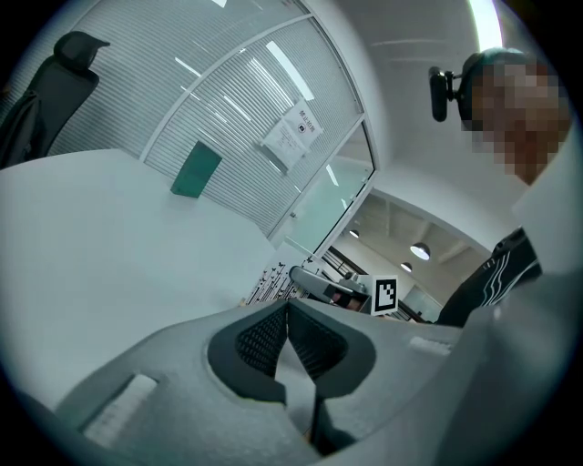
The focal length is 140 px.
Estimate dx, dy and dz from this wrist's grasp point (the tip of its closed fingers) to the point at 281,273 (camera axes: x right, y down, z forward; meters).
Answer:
(-0.023, 0.018, 0.114)

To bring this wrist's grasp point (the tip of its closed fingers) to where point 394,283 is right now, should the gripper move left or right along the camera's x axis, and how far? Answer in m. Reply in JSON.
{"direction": "right", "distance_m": 0.175}

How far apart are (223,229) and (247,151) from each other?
1.903 feet

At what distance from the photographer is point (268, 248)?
79.6 cm

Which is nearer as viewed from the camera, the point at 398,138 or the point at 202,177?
the point at 202,177

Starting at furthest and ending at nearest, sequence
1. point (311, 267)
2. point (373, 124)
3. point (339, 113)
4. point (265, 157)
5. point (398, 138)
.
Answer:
point (398, 138) → point (373, 124) → point (339, 113) → point (265, 157) → point (311, 267)

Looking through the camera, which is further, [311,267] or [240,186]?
[240,186]

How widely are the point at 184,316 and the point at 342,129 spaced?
1.66m

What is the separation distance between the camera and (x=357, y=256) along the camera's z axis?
518.1cm

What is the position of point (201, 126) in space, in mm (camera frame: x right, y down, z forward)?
(-509, -606, 597)

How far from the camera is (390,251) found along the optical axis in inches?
182.28

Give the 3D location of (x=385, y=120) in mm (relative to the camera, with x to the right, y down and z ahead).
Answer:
(1313, -1521, 1358)

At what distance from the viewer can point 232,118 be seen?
667mm

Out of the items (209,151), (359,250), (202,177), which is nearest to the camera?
(209,151)

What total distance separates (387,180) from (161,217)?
8.464 feet

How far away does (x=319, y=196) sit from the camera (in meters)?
2.05

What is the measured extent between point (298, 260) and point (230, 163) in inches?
33.89

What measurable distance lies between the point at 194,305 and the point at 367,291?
310 millimetres

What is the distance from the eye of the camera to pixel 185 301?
0.656 feet

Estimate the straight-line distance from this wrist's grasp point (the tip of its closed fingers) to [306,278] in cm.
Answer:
10.6

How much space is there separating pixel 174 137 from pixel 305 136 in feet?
3.00

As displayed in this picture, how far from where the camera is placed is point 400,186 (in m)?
1.72

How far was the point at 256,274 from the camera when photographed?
0.47 metres

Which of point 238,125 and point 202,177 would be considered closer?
point 202,177

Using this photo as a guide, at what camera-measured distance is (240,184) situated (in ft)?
3.01

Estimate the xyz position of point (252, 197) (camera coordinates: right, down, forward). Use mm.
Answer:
(-289, -255, 1027)

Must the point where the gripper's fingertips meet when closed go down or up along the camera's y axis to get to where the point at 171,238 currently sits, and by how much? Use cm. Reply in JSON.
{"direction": "up", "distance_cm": 3.2}
